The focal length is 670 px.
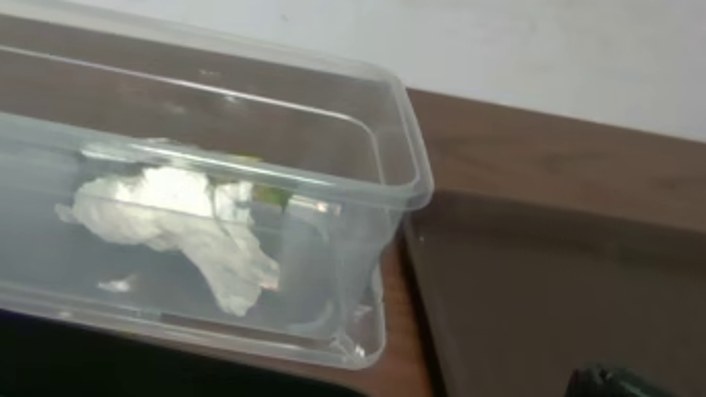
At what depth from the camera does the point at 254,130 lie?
1.283ft

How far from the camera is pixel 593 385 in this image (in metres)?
0.096

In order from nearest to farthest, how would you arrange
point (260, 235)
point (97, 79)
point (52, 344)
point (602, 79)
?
point (52, 344)
point (260, 235)
point (97, 79)
point (602, 79)

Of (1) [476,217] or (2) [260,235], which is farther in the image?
(1) [476,217]

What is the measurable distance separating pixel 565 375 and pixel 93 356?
0.784ft

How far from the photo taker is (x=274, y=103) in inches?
15.08

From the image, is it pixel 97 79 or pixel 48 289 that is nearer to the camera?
pixel 48 289

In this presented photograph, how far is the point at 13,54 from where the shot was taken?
0.350 meters

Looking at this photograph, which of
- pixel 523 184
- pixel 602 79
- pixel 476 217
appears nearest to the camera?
pixel 476 217

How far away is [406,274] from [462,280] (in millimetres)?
34

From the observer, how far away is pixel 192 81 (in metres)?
0.373

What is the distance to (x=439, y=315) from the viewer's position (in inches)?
14.70

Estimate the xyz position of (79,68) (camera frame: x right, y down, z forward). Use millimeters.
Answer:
(-156, -74, 361)

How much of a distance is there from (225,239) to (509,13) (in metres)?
0.423

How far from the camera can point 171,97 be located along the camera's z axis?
0.376 m

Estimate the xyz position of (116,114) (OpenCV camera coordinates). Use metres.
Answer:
(-0.140, -0.050, 0.378)

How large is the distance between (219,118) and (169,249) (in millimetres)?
117

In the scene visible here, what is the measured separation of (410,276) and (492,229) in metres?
0.093

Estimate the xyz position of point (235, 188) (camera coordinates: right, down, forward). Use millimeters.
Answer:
(-49, -4, 272)

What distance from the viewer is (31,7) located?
341 mm

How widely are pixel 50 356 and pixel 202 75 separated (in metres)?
0.183

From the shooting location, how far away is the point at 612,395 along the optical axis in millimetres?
91

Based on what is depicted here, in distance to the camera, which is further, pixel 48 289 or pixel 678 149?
pixel 678 149
